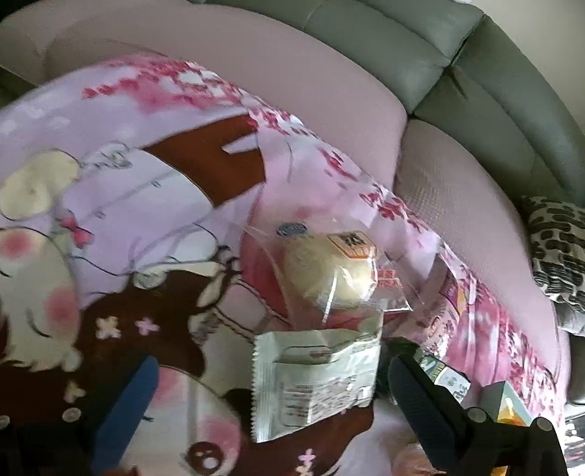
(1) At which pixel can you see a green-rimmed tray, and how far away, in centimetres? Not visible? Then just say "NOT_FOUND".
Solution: NOT_FOUND
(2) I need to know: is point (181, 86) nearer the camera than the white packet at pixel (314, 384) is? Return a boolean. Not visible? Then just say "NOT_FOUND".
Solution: False
